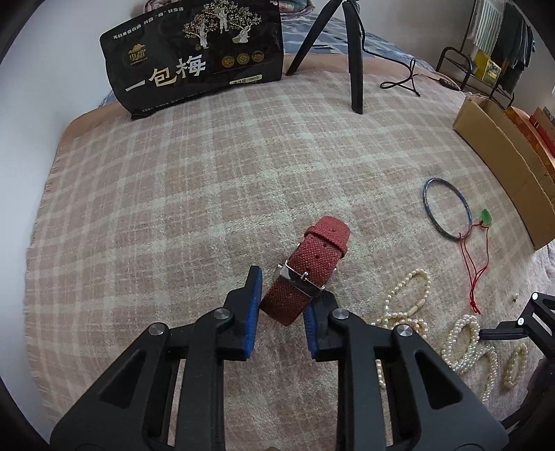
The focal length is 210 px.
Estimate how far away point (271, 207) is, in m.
0.16
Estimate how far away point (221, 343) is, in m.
0.06
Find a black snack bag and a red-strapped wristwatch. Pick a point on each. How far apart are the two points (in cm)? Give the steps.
Black snack bag: at (178, 52), depth ≈ 18.1 cm
Red-strapped wristwatch: at (301, 278), depth ≈ 8.8 cm
Offset in the image plane ≈ 26.6 cm
Depth offset = 18.1 - 8.8 = 9.3 cm
Straight-line distance = sqrt(offset in the image plane^2 + depth offset^2) = sqrt(26.6^2 + 9.3^2) = 28.2 cm
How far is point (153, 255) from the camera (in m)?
0.14
